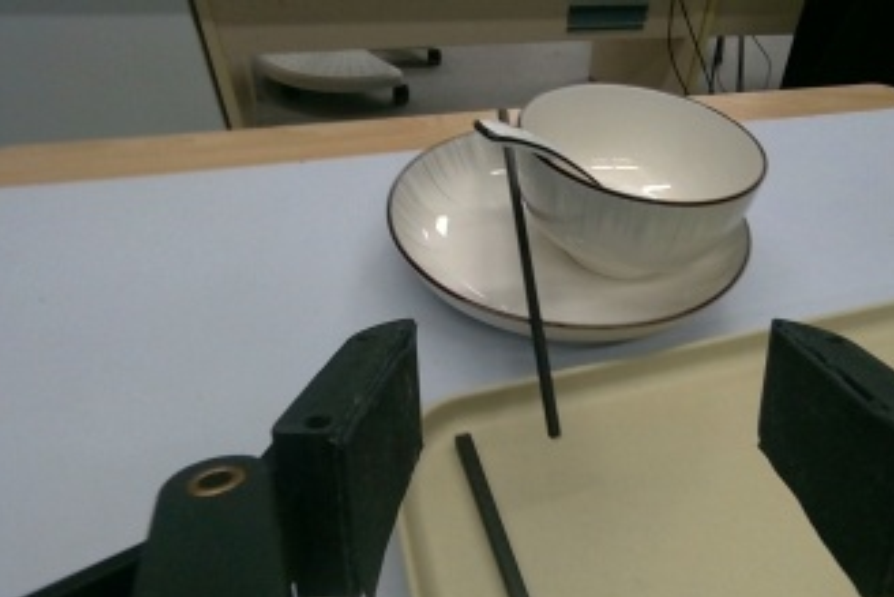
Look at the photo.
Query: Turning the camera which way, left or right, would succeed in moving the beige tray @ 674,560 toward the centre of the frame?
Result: right
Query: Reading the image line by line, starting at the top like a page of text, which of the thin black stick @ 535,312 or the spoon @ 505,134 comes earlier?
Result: the spoon
